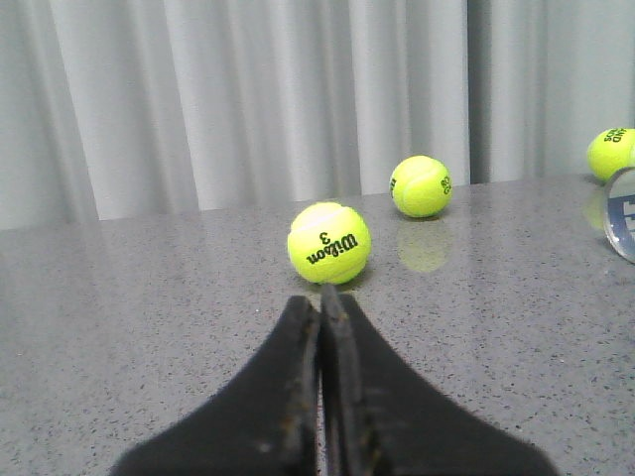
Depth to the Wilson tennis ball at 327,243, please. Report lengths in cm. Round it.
37 cm.

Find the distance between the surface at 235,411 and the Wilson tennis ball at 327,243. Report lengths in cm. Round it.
30 cm.

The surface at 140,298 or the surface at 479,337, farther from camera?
The surface at 140,298.

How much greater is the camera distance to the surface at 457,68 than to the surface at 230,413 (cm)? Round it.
55 cm.

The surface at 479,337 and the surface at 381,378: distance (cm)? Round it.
25 cm.

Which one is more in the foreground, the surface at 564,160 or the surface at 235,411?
The surface at 235,411.

